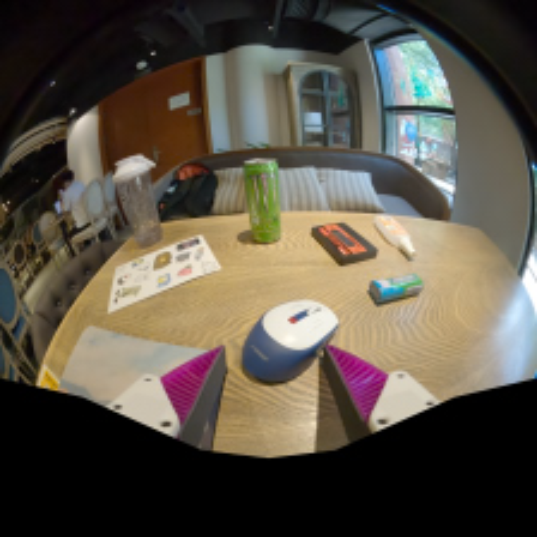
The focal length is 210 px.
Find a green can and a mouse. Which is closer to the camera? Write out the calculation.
Green can: pixel (262, 180), depth ≈ 32.1 cm
Mouse: pixel (288, 336), depth ≈ 18.3 cm
Depths: 18.3 < 32.1
Answer: mouse
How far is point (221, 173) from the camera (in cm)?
132.2
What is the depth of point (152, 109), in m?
1.97
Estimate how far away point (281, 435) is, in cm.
13.5
